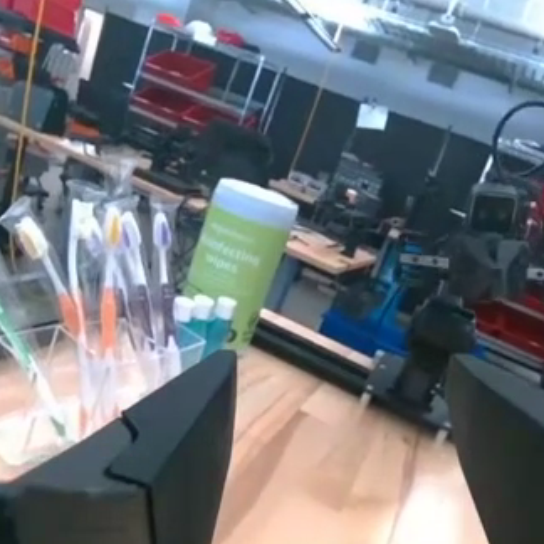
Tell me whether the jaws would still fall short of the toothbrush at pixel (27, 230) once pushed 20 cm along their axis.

Yes

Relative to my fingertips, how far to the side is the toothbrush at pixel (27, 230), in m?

0.212 m left

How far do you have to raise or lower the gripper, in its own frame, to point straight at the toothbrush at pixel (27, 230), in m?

0.050 m down

